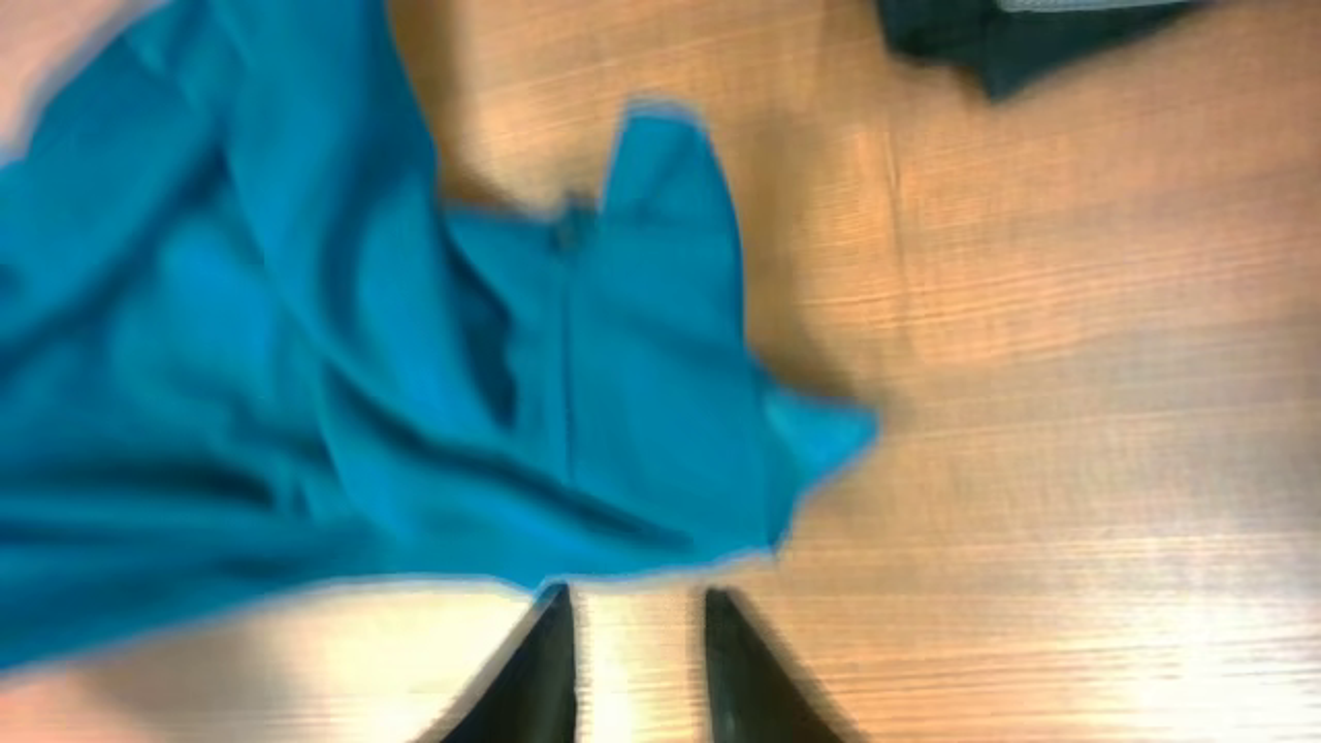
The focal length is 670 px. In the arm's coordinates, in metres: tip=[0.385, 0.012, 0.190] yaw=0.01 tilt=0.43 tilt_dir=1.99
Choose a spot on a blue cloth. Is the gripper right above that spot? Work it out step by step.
Blue cloth: pixel (351, 380)
Where the gripper would land: (739, 437)
Error right in the picture ≈ -0.186 m
Error up in the picture ≈ 0.022 m
Picture right, in the arm's axes = (cos(yaw), sin(yaw)) = (cos(0.01), sin(0.01)) = (1.000, 0.010)
Picture up, in the arm's axes = (-sin(yaw), cos(yaw)) = (-0.010, 1.000)
Move = error right × picture right + error up × picture up = -0.186 × (1.000, 0.010) + 0.022 × (-0.010, 1.000) = (-0.186, 0.020) m
Target = tip + move = (0.385, 0.012) + (-0.186, 0.020) = (0.199, 0.032) m
Distance to move = √((-0.186)² + 0.020²) = 0.187 m
Lined up (within 0.02 m)? 0.187 ≥ 0.02, so no
